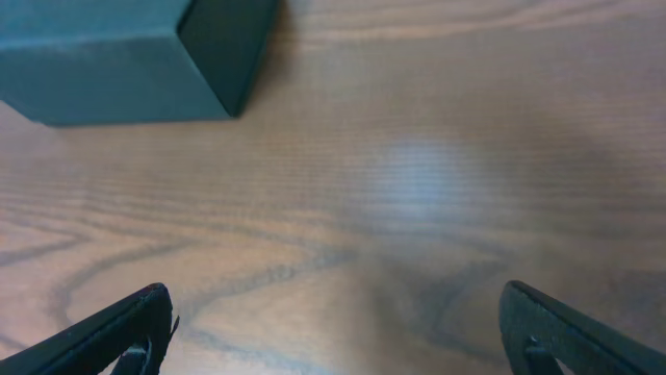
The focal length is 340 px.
viewer distance to the point at (391, 221) ... 19.8 cm
distance between the point at (242, 46) and the point at (136, 160) ... 12.6 cm
foreground pick, the point at (242, 46) vs the point at (315, 255) ... the point at (315, 255)
less depth (the point at (484, 167) vs the point at (352, 109)) ... the point at (484, 167)
sensor-to-point at (258, 177) distance ... 23.6 cm
